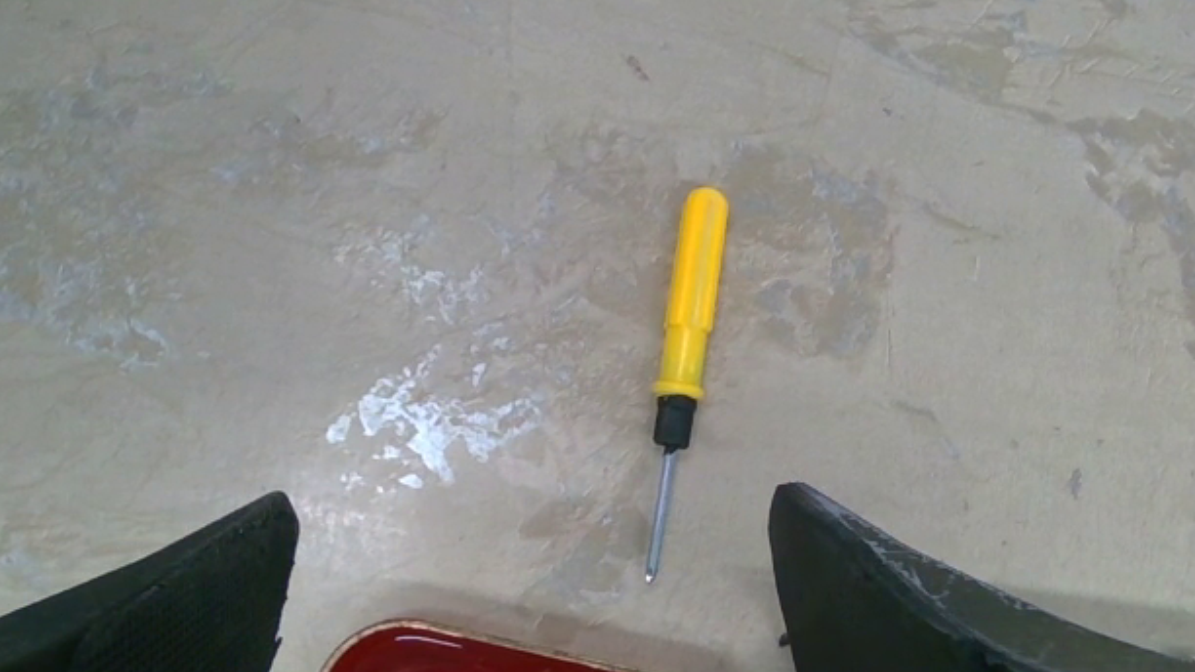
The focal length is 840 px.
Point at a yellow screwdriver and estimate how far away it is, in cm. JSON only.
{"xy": [700, 251], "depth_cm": 31.3}
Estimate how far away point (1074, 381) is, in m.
0.33
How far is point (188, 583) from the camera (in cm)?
10.5
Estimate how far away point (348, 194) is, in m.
0.32
